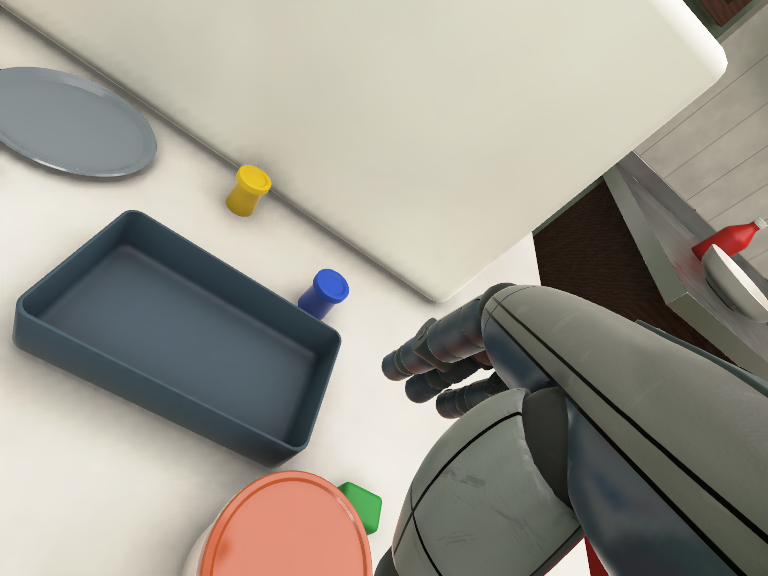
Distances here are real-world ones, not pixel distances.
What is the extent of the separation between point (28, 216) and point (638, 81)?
557 millimetres

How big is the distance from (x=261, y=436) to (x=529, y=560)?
280 mm

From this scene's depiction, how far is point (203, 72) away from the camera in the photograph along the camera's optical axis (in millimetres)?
470

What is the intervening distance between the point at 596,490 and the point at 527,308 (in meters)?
0.05

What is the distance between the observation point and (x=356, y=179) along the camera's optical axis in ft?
1.71

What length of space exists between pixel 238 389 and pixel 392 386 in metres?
0.18

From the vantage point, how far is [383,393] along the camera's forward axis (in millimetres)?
482

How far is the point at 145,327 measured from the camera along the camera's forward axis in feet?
1.19

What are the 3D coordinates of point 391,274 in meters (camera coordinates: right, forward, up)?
(0.011, 0.620, 0.019)

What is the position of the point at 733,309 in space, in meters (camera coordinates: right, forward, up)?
(1.111, 1.367, -0.068)

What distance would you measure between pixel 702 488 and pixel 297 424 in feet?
1.19

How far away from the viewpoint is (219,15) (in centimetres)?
43.1

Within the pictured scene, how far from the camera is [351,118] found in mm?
475

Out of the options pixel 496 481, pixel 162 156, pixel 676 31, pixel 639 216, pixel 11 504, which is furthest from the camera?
pixel 639 216

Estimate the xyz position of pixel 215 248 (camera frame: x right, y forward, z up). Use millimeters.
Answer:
(-179, 458, 42)

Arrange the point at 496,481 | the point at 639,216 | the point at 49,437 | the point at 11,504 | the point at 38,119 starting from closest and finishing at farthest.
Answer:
the point at 496,481, the point at 11,504, the point at 49,437, the point at 38,119, the point at 639,216

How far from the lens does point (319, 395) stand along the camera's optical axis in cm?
37.4

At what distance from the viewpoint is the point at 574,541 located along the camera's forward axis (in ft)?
0.25

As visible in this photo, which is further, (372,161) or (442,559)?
(372,161)

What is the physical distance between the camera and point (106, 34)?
46.1 centimetres

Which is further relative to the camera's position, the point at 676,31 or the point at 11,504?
the point at 676,31

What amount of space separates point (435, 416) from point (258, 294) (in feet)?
0.83
